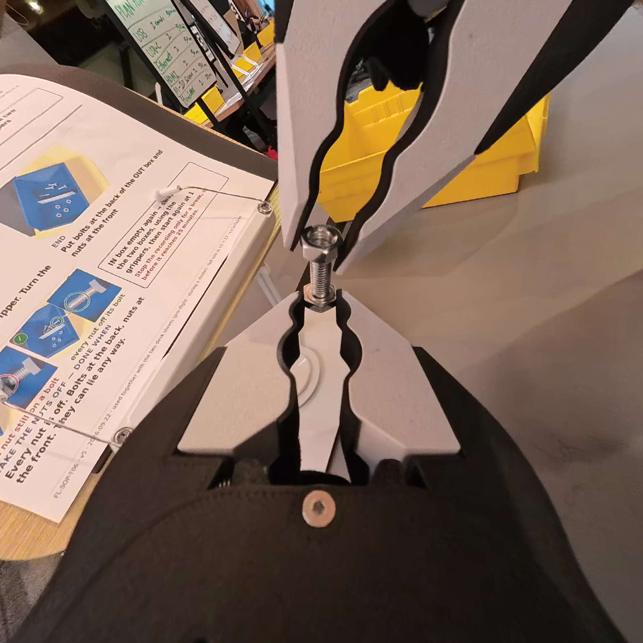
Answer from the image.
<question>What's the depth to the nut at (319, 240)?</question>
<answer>0.114 metres.</answer>
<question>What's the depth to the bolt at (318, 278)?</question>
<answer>0.126 metres.</answer>
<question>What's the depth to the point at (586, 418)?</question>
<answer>0.193 metres.</answer>
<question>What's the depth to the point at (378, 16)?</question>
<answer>0.074 metres.</answer>
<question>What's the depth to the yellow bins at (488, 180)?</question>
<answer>0.315 metres.</answer>
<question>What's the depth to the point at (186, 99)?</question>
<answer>0.935 metres.</answer>
